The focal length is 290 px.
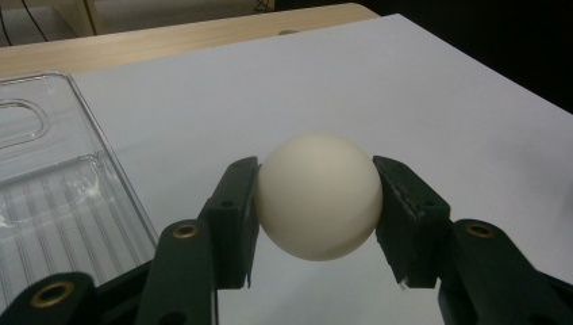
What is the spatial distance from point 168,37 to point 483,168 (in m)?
0.417

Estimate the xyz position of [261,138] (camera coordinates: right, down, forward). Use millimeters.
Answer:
(-24, -23, 277)

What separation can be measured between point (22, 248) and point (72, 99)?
9.5cm

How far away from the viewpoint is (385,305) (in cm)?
19.9

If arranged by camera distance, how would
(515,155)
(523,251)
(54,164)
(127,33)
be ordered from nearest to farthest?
1. (54,164)
2. (523,251)
3. (515,155)
4. (127,33)

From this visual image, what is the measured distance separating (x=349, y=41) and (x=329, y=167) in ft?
1.407

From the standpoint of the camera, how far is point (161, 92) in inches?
11.40

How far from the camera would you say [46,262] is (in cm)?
17.5

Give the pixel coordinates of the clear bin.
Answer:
[46,188]

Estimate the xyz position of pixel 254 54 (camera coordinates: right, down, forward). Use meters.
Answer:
(-0.040, -0.135, 0.366)

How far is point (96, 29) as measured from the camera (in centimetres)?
122.6

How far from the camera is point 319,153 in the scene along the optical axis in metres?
0.071

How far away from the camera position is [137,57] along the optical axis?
0.351m

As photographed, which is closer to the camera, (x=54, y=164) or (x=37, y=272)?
(x=37, y=272)

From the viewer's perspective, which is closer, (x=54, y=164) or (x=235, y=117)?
(x=54, y=164)

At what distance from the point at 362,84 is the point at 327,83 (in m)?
0.049

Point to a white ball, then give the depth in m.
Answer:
(318, 197), 0.068 m

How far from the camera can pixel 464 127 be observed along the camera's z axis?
358mm

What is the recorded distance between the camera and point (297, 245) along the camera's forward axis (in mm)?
83
